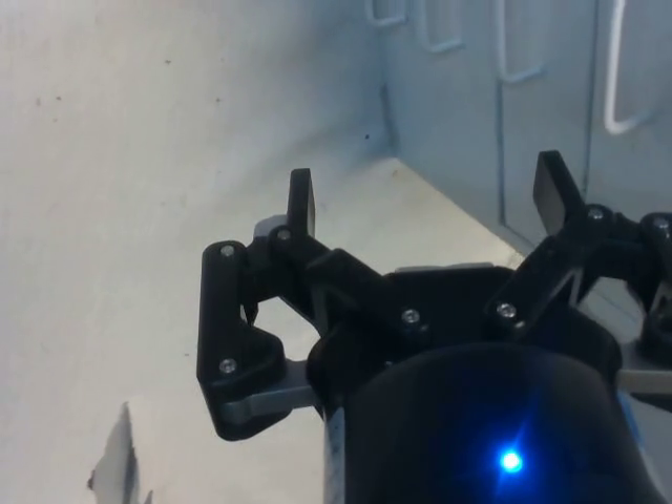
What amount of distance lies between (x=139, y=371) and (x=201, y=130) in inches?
9.56

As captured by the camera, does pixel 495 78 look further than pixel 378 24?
No

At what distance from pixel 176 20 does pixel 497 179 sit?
0.259m

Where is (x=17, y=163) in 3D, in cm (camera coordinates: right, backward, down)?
(-23.6, -47.4, -7.4)

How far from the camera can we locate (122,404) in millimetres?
622

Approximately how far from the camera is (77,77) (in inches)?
18.22

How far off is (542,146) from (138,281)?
0.359m

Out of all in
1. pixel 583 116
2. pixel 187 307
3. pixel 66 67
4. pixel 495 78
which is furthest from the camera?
pixel 187 307

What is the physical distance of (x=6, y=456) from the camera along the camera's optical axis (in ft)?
1.956

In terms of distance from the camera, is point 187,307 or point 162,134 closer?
point 162,134

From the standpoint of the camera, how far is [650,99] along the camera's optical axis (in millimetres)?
293

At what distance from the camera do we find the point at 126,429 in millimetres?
639

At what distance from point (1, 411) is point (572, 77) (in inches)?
21.00

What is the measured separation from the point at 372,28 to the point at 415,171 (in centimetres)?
12.7

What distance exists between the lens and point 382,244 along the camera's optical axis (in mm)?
658

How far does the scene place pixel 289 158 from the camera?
56.3cm

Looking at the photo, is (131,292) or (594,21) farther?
(131,292)

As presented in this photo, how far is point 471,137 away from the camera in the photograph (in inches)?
17.67

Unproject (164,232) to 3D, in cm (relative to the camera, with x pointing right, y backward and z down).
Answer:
(-15.0, -55.1, -2.7)

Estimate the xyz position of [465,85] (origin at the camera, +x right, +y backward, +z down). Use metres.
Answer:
(0.085, -0.430, -0.119)

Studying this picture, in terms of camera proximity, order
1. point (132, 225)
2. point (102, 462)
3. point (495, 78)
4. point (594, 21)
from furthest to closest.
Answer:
point (102, 462) → point (132, 225) → point (495, 78) → point (594, 21)

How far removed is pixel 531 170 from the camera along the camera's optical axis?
1.302ft

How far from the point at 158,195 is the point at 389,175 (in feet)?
0.717
